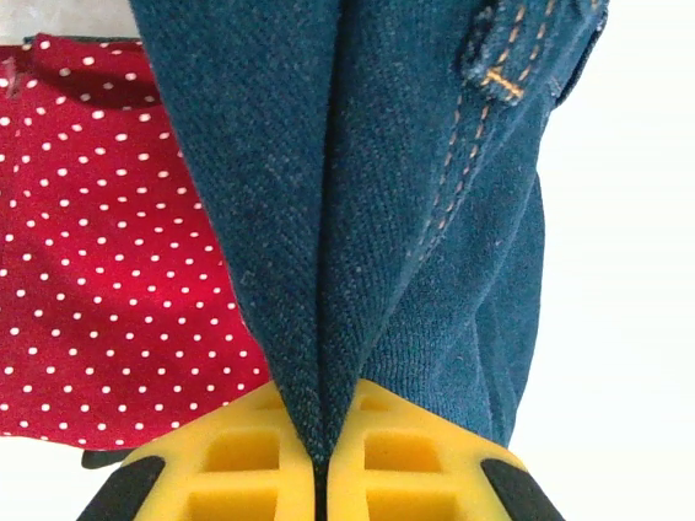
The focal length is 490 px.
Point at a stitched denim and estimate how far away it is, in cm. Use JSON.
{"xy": [364, 85], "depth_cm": 7.7}
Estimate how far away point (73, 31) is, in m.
0.30
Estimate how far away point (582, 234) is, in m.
0.32
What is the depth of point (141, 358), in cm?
24.1
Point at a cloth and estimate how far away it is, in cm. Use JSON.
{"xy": [101, 333], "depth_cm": 23.8}
